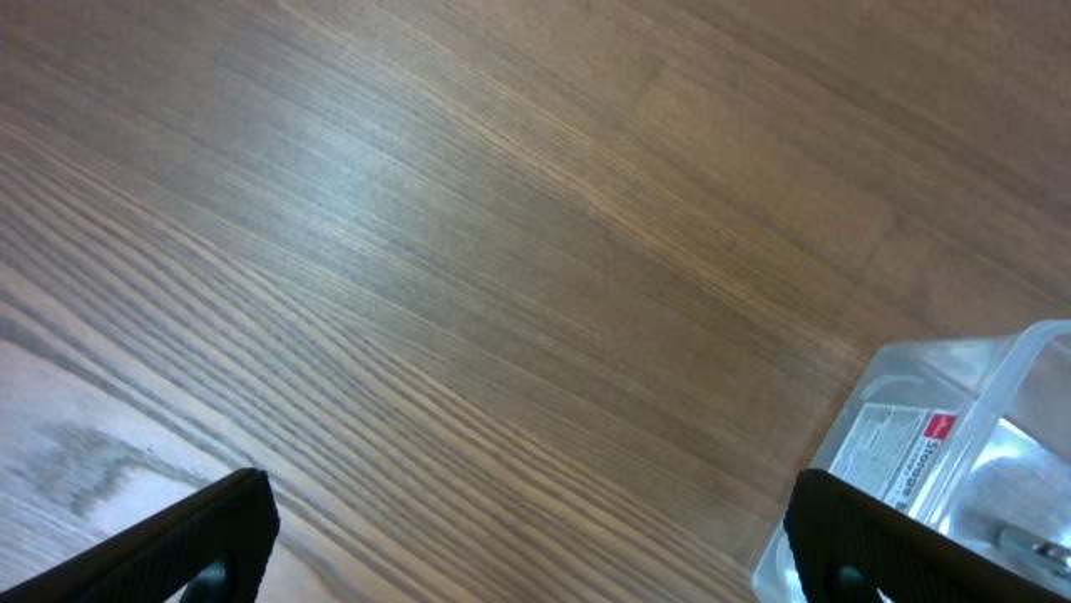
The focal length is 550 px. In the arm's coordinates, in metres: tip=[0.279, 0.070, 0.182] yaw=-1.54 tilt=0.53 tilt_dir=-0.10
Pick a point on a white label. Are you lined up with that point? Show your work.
White label: at (937, 461)
Spot straight below the gripper: (506, 392)
Gap right in the image ~ 0.171 m
Gap up in the image ~ -0.020 m
Image right, in the arm's axes = (cos(yaw), sin(yaw)) = (cos(-1.54), sin(-1.54)) = (0.031, -1.000)
Image up, in the arm's axes = (-sin(yaw), cos(yaw)) = (1.000, 0.031)
Move = gap right * image right + gap up * image up = 0.171 * (0.031, -1.000) + (-0.020) * (1.000, 0.031) = (-0.015, -0.172) m
Target = tip + move = (0.279, 0.070) + (-0.015, -0.172) = (0.264, -0.102) m
Length of the move = sqrt((-0.015)**2 + (-0.172)**2) = 0.173 m
Lined up (within 0.02 m)? 0.173 >= 0.02, so no
